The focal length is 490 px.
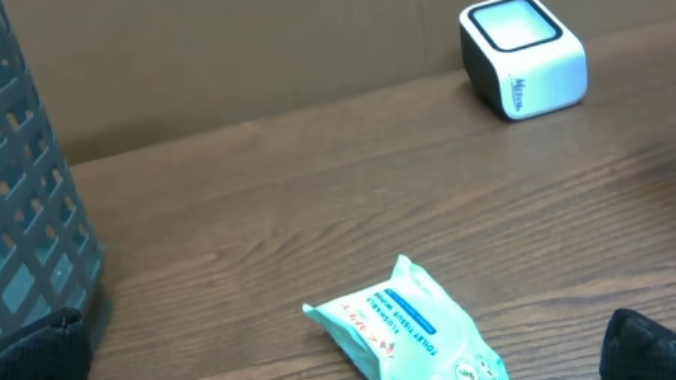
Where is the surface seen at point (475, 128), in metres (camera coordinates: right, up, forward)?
(0.136, 0.061, 0.483)

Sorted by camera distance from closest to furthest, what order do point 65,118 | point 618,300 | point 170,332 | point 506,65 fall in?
point 618,300, point 170,332, point 506,65, point 65,118

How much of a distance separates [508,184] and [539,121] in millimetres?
109

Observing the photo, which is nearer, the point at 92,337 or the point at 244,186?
the point at 92,337

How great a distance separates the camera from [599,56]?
55.9 cm

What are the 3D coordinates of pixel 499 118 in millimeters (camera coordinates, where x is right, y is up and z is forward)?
(162, 72, 489)

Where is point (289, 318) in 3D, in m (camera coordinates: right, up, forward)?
(-0.032, -0.085, 0.329)

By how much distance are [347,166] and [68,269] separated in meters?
0.26

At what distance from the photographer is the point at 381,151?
1.592 feet

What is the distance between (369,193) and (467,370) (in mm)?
216

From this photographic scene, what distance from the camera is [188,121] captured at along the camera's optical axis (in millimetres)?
633

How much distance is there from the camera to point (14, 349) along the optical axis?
7.7cm

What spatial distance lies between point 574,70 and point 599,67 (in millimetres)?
110

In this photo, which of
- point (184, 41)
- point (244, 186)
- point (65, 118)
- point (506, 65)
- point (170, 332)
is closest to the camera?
point (170, 332)

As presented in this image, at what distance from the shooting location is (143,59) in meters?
0.58

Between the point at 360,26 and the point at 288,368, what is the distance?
1.385 feet

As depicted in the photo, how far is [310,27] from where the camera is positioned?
58.0 centimetres

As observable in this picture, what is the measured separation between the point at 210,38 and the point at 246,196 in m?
0.23

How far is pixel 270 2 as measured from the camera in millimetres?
561

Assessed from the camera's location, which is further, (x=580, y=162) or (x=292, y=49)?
(x=292, y=49)

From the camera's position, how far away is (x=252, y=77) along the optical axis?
60.8 centimetres

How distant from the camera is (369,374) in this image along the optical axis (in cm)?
26.8

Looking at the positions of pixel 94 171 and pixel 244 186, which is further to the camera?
pixel 94 171
